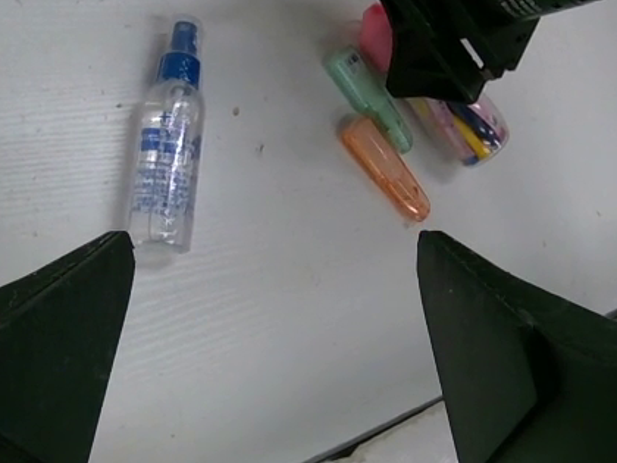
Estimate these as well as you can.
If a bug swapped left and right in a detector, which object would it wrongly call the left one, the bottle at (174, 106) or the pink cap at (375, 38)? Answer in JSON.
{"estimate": "the pink cap"}
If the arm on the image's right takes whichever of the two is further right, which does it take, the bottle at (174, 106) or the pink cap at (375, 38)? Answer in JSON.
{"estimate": "the pink cap"}
